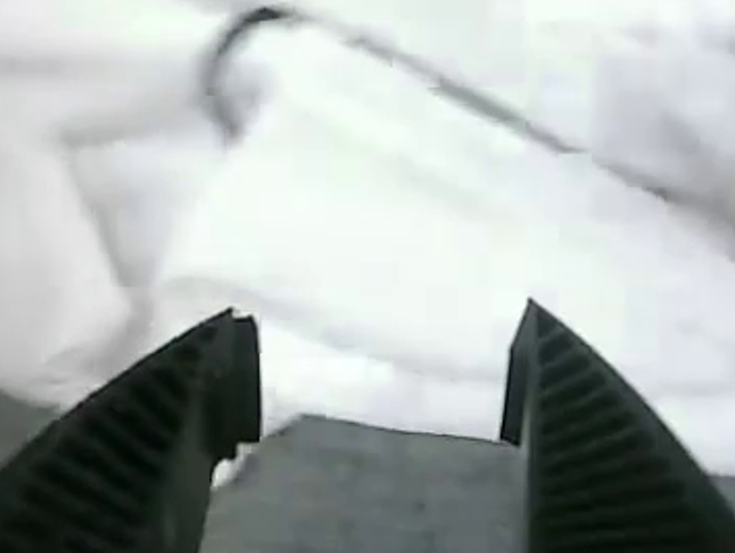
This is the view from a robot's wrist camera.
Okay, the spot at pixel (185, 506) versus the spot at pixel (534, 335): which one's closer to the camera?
the spot at pixel (185, 506)
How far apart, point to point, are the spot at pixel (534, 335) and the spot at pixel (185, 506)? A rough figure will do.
5 cm
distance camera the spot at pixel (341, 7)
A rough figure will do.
22 cm
